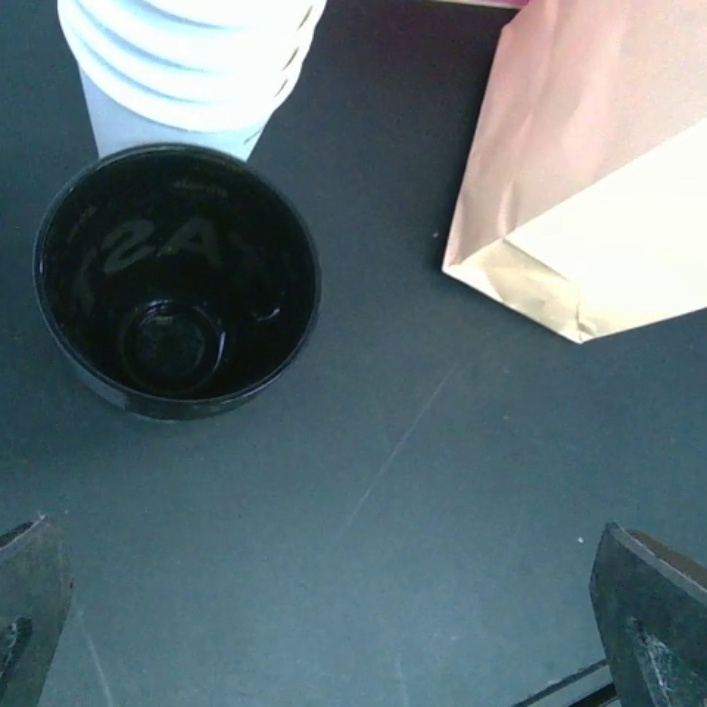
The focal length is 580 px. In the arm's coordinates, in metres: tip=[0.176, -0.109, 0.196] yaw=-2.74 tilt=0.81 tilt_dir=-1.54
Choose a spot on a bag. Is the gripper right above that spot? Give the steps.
Bag: pixel (629, 195)
Going straight down, the gripper lands at: (188, 539)
Error right in the picture ≈ 0.157 m
Error up in the picture ≈ 0.143 m
Picture right, in the arm's axes = (cos(yaw), sin(yaw)) = (cos(-2.74), sin(-2.74)) = (-0.920, -0.391)
Picture up, in the arm's axes = (-sin(yaw), cos(yaw)) = (0.391, -0.920)
Move = error right · picture right + error up · picture up = 0.157 · (-0.920, -0.391) + 0.143 · (0.391, -0.920) = (-0.089, -0.193) m
New position = tip + move = (0.176, -0.109) + (-0.089, -0.193) = (0.087, -0.302) m
Distance to move = √((-0.089)² + (-0.193)²) = 0.213 m
Lined up (within 0.02 m)? 0.213 ≥ 0.02, so no
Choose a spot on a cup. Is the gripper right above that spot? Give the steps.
Cup: pixel (177, 273)
Going straight down, the gripper lands at: (188, 539)
Error right in the picture ≈ -0.019 m
Error up in the picture ≈ 0.114 m
Picture right, in the arm's axes = (cos(yaw), sin(yaw)) = (cos(-2.74), sin(-2.74)) = (-0.920, -0.391)
Picture up, in the arm's axes = (-sin(yaw), cos(yaw)) = (0.391, -0.920)
Move = error right · picture right + error up · picture up = -0.019 · (-0.920, -0.391) + 0.114 · (0.391, -0.920) = (0.062, -0.097) m
New position = tip + move = (0.176, -0.109) + (0.062, -0.097) = (0.238, -0.206) m
Distance to move = √(0.062² + (-0.097)²) = 0.115 m
Lined up (within 0.02 m)? 0.115 ≥ 0.02, so no
